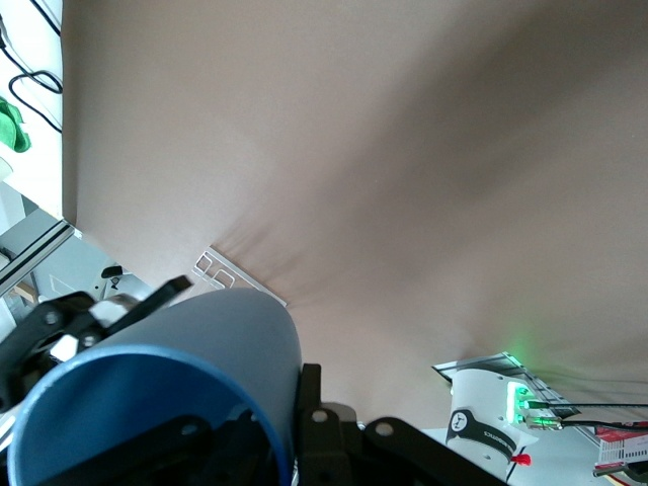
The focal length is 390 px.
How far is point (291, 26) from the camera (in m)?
0.461
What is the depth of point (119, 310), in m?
0.271
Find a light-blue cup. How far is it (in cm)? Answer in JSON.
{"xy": [217, 354], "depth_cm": 10.5}
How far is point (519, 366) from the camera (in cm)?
75.9
